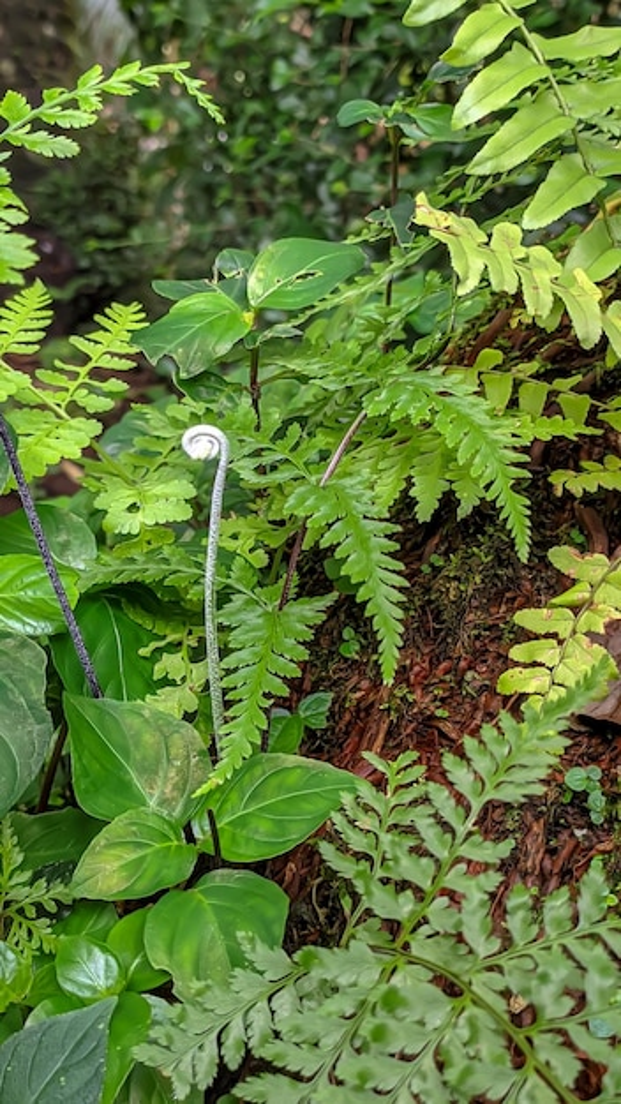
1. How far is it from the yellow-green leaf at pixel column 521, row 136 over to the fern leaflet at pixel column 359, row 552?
About 0.228 meters.
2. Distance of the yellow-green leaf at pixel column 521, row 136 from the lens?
About 0.688 meters.
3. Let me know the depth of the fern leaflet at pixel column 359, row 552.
About 0.664 meters.
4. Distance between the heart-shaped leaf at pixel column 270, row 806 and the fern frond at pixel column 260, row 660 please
About 0.071 meters.
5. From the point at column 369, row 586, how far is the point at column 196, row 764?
About 0.126 meters.
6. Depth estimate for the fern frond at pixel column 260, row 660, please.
About 0.664 meters.
